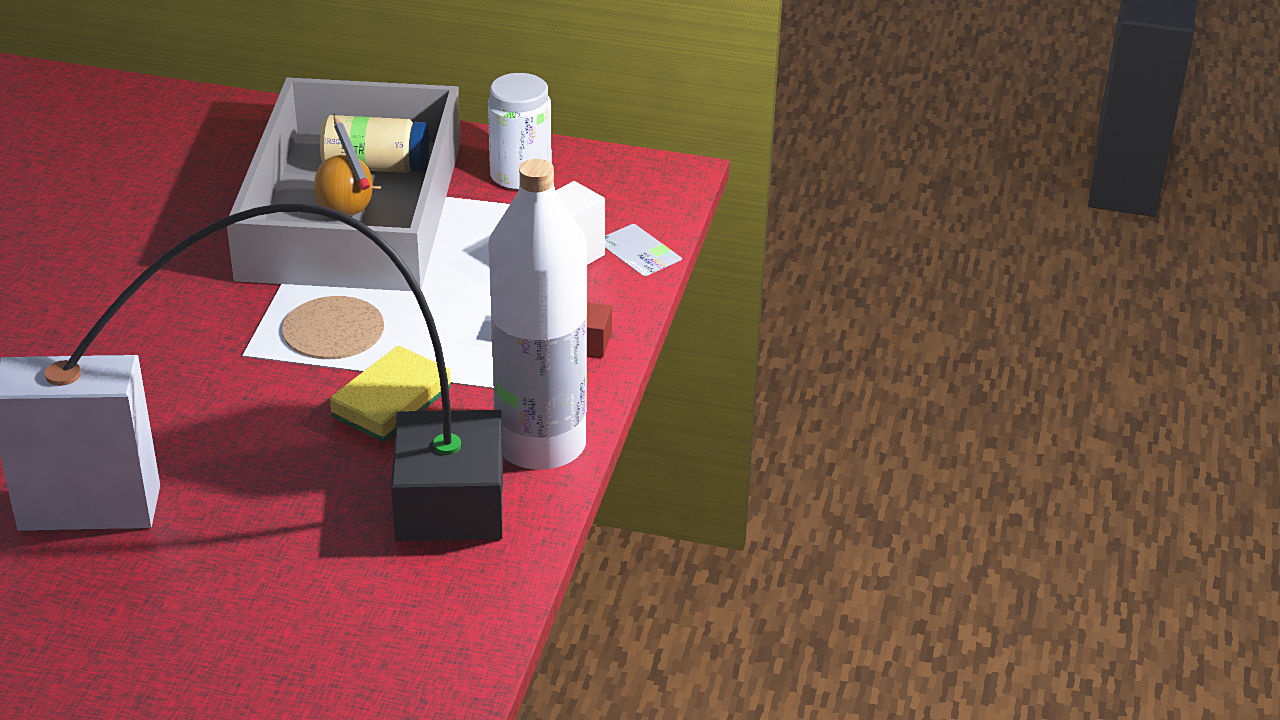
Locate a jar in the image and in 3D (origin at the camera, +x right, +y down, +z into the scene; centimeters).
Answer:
[380,142], at (-29.2, -24.5, 228.5)

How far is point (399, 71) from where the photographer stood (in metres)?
2.688

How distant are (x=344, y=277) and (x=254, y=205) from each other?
5.52 inches

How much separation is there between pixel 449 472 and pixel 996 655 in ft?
4.301

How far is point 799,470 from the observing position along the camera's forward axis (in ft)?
10.518

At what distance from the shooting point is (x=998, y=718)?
2803 millimetres

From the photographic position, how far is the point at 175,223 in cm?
224.7

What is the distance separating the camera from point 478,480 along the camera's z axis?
1.815m

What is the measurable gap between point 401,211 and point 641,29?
1.548 feet

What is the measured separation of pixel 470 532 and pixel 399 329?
0.328 metres

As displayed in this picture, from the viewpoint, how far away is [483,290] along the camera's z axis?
2.154 meters

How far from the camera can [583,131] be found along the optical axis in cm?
267.4

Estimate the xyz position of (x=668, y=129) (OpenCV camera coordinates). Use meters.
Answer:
(0.037, -0.300, 2.640)

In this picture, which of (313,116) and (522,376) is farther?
(313,116)

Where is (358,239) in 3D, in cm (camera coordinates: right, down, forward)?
(-29.3, -12.5, 211.4)

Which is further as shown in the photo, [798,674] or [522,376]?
[798,674]

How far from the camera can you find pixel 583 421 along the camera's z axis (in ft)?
6.347

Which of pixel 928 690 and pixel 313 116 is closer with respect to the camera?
pixel 313 116

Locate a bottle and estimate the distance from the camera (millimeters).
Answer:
(539, 324), 1826 millimeters
